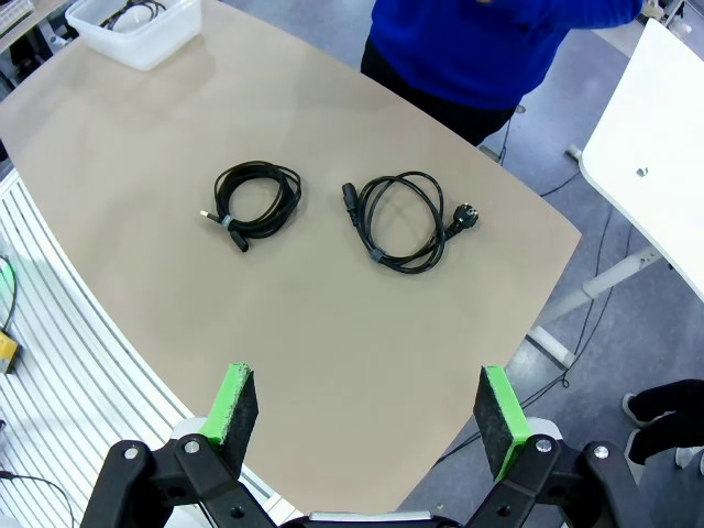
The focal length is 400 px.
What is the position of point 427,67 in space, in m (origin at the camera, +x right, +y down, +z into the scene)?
(0.142, -0.395, 0.693)

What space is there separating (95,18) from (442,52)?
82.6 cm

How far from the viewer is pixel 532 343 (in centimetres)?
144.0

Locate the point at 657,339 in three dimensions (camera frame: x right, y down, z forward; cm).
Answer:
(141.2, 31.1, 145.7)

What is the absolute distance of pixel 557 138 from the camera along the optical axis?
5.916ft

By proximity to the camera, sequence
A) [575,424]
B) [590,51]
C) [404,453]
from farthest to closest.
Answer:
[590,51], [575,424], [404,453]

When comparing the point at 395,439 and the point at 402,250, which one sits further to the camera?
the point at 402,250

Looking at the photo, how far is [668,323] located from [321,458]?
186.1cm

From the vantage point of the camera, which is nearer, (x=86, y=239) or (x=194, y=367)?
(x=194, y=367)

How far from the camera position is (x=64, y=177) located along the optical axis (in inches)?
22.67

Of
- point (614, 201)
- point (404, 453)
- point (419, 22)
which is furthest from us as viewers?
point (614, 201)

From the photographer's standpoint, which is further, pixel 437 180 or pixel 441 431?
pixel 437 180

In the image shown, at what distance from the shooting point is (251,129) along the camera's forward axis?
623 mm

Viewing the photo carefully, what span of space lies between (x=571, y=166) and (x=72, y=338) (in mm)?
2085

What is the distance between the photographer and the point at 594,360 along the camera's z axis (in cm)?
141.9

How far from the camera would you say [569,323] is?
1473 mm

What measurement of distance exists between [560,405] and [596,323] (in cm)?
39.4

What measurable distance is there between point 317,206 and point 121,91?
1.628 feet

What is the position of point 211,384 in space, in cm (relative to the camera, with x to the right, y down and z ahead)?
(-18.4, 14.5, 48.2)

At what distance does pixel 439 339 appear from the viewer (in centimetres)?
52.3

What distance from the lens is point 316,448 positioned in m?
0.465

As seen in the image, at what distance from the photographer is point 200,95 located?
64.9 centimetres

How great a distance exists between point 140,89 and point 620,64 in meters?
3.012
